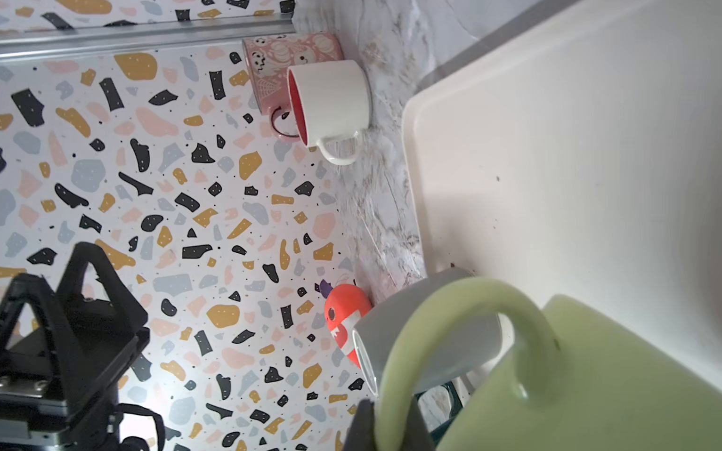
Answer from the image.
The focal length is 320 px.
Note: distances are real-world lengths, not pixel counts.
Distance from point (x=436, y=293) to point (x=44, y=150)?
around 82.9 centimetres
From this vantage point, how far off is point (x=133, y=193)?
around 68.3 centimetres
Point (x=237, y=123) vs point (x=436, y=293), which is nearer the lens?
point (x=436, y=293)
Do you think point (x=140, y=178) or point (x=318, y=84) is closer to the camera?
point (x=318, y=84)
What is the depth value of point (x=458, y=129)?
around 22.5 centimetres
In this picture, how far from the camera is point (x=44, y=150)?
around 63.7 centimetres
